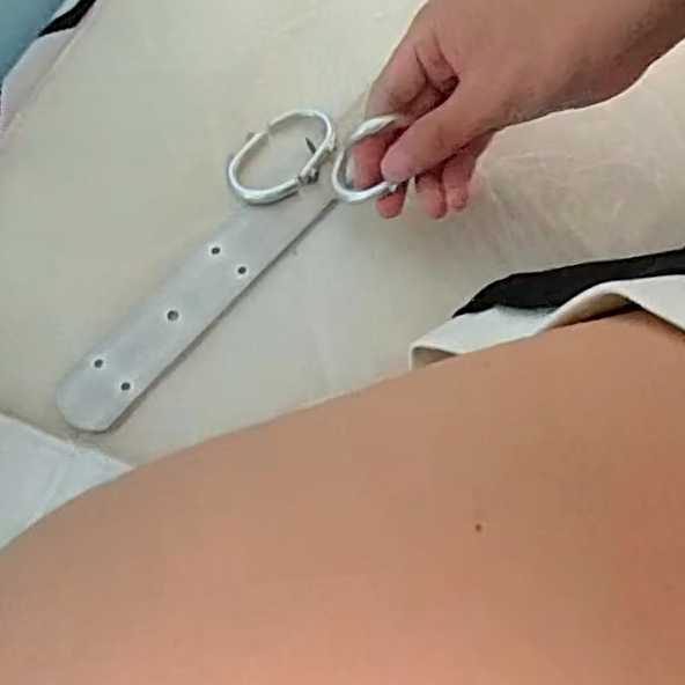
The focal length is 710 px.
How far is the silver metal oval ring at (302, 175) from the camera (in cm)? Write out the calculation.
Endpoints: (232, 191), (333, 124)
Actual size ≈ 6.2 cm
Apparent size = sqrt((333 - 232)^2 + (191 - 124)^2) = 121 px
Depth = focal length * actual size / apparent size = 710 * 6.2 / 121 = 36.4 cm
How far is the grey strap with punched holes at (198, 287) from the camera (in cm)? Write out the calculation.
Endpoints: (323, 173), (70, 425)
Actual size ≈ 16.7 cm
Apparent size = sqrt((323 - 70)^2 + (425 - 173)^2) = 357 px
Depth = focal length * actual size / apparent size = 710 * 16.7 / 357 = 33.2 cm
